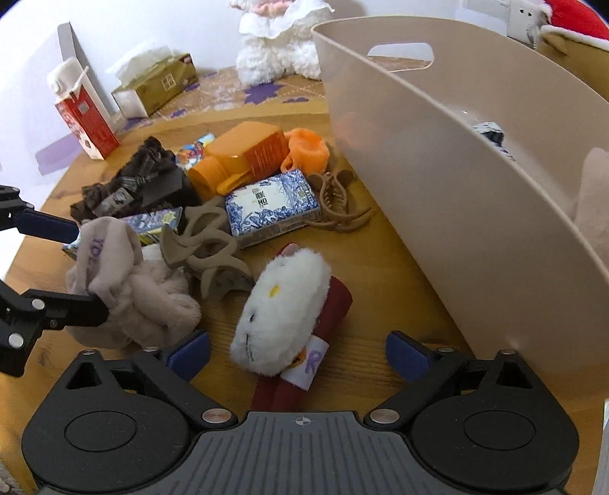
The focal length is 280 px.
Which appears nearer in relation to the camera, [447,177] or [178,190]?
[447,177]

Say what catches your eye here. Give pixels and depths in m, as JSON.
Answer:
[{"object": "beige bin", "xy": [457, 198], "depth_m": 0.094}, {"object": "white plush cat", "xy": [282, 308], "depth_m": 0.127}, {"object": "orange bottle", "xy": [244, 160], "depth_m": 0.203}, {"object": "blue-and-white box", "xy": [272, 208], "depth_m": 0.193}]

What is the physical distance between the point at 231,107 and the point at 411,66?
28.8 cm

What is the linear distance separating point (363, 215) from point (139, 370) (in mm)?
170

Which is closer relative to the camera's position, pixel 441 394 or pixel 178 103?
pixel 441 394

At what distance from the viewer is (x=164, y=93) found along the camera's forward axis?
14.94 inches

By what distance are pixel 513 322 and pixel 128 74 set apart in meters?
0.558

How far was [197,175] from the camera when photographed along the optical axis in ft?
0.664

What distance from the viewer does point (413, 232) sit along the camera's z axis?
152 mm

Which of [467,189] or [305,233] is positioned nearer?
[467,189]

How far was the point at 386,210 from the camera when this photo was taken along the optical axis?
18.0 cm

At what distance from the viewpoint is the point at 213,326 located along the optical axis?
7.02 inches

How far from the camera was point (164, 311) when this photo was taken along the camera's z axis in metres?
0.147

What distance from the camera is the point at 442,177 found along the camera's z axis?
0.097 m

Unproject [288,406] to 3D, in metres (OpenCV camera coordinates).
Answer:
(-0.007, 0.067, 0.125)

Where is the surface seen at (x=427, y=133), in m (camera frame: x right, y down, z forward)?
(0.047, -0.050, 0.091)

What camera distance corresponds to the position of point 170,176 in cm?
21.9

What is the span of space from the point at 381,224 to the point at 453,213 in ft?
0.326
